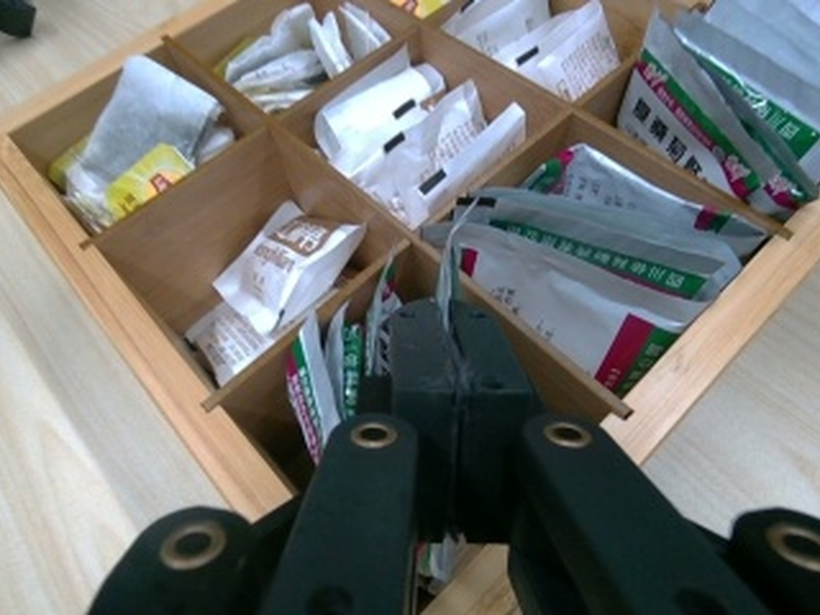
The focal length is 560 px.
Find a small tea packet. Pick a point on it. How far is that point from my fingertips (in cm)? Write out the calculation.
Where the fingertips would meet: at (432, 339), depth ≈ 11.2 cm
Small tea packet: at (283, 275), depth ≈ 17.6 cm
Forward = object depth - fingertip depth = 17.6 - 11.2 = 6.4 cm
Right of the fingertips ≈ -4.2 cm
Down from the fingertips ≈ -1.6 cm
Straight-line distance = √(forward² + right² + down²) = √(6.4² + (-4.2)² + (-1.6)²) = 7.8 cm
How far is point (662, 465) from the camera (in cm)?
19.1
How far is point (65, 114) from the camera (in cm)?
20.5
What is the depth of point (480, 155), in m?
0.171
